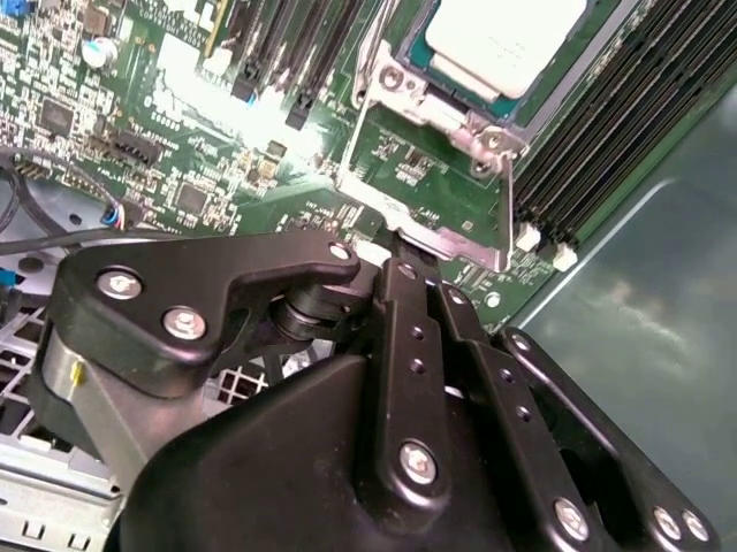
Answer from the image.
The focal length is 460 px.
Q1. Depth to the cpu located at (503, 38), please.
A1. 155 mm, roughly.

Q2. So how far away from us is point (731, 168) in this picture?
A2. Estimated at 159 mm.

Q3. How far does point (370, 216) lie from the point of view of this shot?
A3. Looks like 203 mm.

